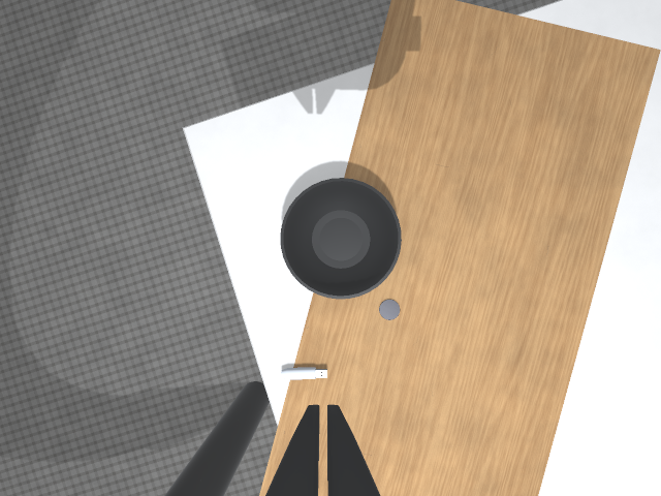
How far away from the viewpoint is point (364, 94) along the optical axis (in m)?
0.41

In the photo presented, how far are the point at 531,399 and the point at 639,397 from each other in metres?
0.11

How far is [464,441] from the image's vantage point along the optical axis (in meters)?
0.41

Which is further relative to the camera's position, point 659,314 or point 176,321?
point 176,321

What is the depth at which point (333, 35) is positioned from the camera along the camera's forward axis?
1.16 meters

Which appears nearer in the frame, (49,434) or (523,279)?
(523,279)

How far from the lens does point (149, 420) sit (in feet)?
3.86

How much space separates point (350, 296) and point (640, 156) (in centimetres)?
32.9

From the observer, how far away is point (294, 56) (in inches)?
45.62

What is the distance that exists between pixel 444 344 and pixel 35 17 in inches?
59.25

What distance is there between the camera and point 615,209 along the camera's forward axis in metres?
0.40

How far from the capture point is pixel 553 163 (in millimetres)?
402

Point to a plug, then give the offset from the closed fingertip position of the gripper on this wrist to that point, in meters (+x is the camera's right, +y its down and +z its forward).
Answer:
[304, 373], offset (-0.025, 0.077, 0.280)

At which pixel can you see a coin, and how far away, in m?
[389,309], 0.407 m

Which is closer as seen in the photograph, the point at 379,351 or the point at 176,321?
the point at 379,351

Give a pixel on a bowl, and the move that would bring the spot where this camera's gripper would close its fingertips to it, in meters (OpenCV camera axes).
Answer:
[341,238], offset (0.013, -0.061, 0.287)

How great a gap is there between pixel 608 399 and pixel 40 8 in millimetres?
1652

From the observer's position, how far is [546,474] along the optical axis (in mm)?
404

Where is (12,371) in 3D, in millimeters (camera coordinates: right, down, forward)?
(-963, 374, 1192)

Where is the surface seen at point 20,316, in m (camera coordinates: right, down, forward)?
(-0.940, 0.208, 1.191)
